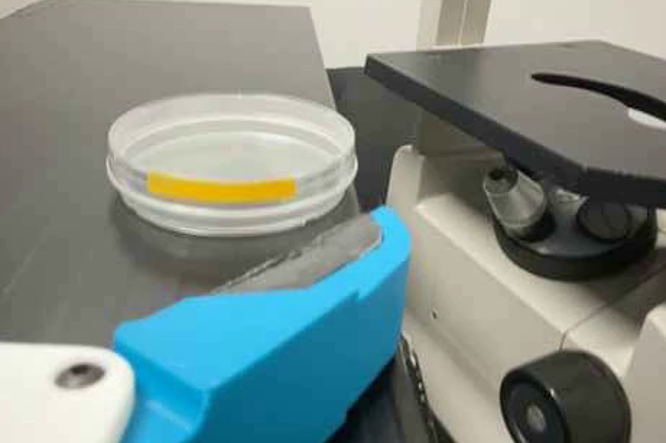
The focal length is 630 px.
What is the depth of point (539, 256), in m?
0.305
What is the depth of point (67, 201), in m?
0.230
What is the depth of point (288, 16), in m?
0.577
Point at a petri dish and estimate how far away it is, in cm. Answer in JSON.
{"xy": [207, 163], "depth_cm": 25.7}
